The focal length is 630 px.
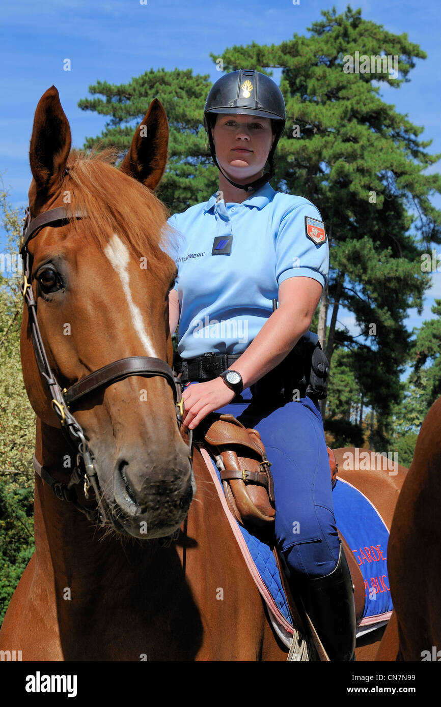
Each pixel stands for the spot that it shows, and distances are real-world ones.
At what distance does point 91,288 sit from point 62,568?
1074mm

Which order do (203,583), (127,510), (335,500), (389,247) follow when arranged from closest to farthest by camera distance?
(127,510), (203,583), (335,500), (389,247)

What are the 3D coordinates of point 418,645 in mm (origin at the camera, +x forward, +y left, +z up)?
(2426, -767, -1131)

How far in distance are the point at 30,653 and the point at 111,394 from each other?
1.13m

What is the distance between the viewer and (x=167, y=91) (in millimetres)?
23938

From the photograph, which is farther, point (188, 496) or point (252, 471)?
point (252, 471)

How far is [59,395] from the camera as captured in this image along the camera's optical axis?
2154 mm

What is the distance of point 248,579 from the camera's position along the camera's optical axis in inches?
103

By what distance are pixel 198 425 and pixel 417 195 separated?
20424 mm

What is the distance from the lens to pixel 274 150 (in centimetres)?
365

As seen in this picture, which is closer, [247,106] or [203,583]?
[203,583]

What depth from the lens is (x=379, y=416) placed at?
963 inches

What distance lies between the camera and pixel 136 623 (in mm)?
2279

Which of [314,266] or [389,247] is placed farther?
[389,247]

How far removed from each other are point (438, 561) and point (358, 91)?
22.4 meters

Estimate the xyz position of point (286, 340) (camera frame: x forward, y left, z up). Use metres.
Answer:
(2.79, -0.29, 0.06)

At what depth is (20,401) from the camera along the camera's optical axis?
12.3 meters

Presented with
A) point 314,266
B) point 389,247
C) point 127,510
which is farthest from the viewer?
point 389,247

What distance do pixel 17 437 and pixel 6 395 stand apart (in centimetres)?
89

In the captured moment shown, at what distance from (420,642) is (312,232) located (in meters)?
1.86

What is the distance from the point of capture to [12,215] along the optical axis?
14.3 metres

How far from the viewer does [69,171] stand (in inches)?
95.7

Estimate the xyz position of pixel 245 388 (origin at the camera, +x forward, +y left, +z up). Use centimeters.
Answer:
(276, -11, -15)
